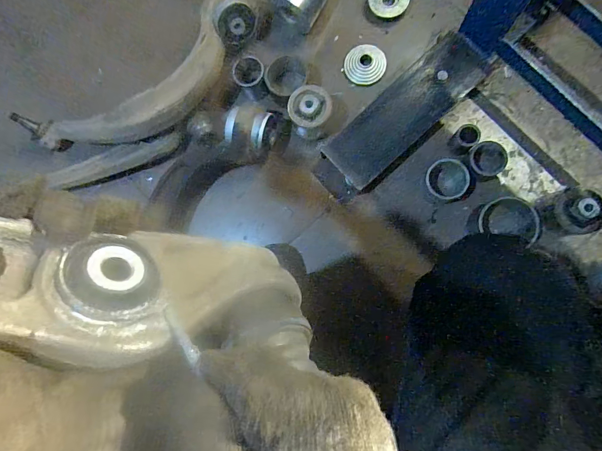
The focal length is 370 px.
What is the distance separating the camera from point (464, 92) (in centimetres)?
66.1

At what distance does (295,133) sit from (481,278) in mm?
411

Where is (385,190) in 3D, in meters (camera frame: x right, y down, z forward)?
(0.146, -0.061, 0.643)

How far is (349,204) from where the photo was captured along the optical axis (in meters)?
0.655

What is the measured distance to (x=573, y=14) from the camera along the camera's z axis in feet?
2.133

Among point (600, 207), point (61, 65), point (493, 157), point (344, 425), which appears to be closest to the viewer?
point (344, 425)

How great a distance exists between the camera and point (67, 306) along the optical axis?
149 millimetres

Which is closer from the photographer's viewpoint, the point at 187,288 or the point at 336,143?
the point at 187,288

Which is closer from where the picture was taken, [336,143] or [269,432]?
[269,432]

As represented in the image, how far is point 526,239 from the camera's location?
1.960 feet

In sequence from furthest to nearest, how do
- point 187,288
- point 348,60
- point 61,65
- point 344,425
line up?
point 61,65
point 348,60
point 187,288
point 344,425

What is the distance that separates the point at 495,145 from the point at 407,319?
32.8 centimetres

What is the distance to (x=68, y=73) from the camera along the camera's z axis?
0.805 meters

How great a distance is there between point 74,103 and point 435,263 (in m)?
0.840

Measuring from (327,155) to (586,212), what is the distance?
41.6cm

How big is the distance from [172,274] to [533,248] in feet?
1.993

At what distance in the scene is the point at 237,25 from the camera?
66.9 cm

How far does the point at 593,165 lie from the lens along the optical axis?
63.8cm

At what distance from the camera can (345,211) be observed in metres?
0.659

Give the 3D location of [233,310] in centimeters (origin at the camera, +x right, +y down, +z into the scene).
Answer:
(-3.6, 4.5, 19.6)

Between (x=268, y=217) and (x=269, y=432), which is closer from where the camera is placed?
(x=269, y=432)

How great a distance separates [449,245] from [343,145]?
9.97 inches

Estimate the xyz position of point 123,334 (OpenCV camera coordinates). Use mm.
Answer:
(-74, 46, 155)
